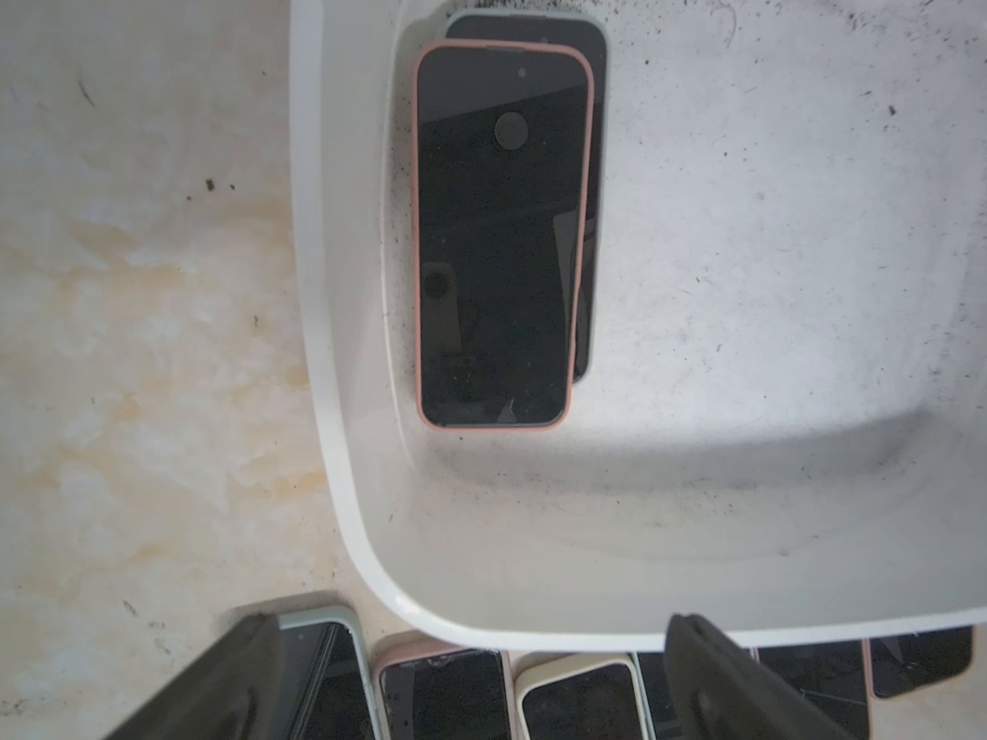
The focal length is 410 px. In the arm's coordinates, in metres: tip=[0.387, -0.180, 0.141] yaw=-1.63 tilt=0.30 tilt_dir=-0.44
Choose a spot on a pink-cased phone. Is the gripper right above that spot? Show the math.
Pink-cased phone: pixel (448, 42)
Where the gripper would land: (431, 444)
Offset right in the picture ≈ 0.007 m
Offset up in the picture ≈ 0.163 m
Picture right, in the arm's axes = (cos(yaw), sin(yaw)) = (cos(-1.63), sin(-1.63)) = (-0.059, -0.998)
Picture up, in the arm's axes = (-sin(yaw), cos(yaw)) = (0.998, -0.059)
Move = offset right × picture right + offset up × picture up = 0.007 × (-0.059, -0.998) + 0.163 × (0.998, -0.059) = (0.162, -0.017) m
New position = tip + move = (0.387, -0.180) + (0.162, -0.017) = (0.549, -0.197) m
Distance to move = √(0.162² + (-0.017)²) = 0.163 m
Lined up (within 0.02 m)? 0.163 ≥ 0.02, so no
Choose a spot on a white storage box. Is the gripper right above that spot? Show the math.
White storage box: pixel (786, 471)
Where the gripper would land: (431, 444)
Offset right in the picture ≈ 0.197 m
Offset up in the picture ≈ -0.018 m
Picture right, in the arm's axes = (cos(yaw), sin(yaw)) = (cos(-1.63), sin(-1.63)) = (-0.059, -0.998)
Picture up, in the arm's axes = (-sin(yaw), cos(yaw)) = (0.998, -0.059)
Move = offset right × picture right + offset up × picture up = 0.197 × (-0.059, -0.998) + (-0.018) × (0.998, -0.059) = (-0.030, -0.196) m
New position = tip + move = (0.387, -0.180) + (-0.030, -0.196) = (0.357, -0.376) m
Distance to move = √((-0.030)² + (-0.196)²) = 0.198 m
Lined up (within 0.02 m)? 0.198 ≥ 0.02, so no
